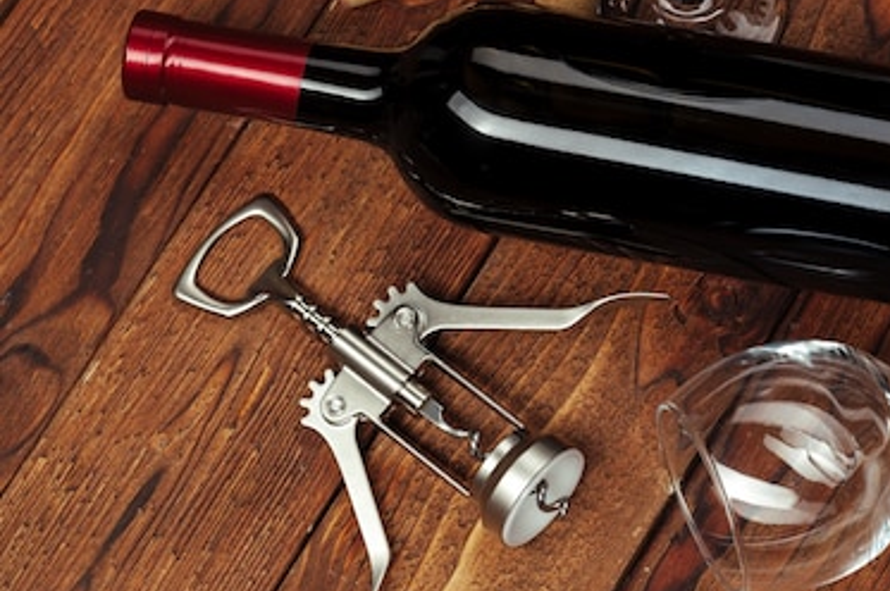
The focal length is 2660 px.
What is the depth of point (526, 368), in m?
0.933
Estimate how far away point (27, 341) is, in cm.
94.2
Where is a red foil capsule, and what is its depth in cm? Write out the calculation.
Location: (213, 67)
Edges: (125, 53), (299, 82)
Size in the image = √((299 - 125)² + (82 - 53)²) = 176 px
Actual size ≈ 5.6 cm
Distance from the camera = focal length × actual size / size in the image = 2660 × 5.6 / 176 = 84.6 cm
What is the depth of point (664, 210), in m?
0.845
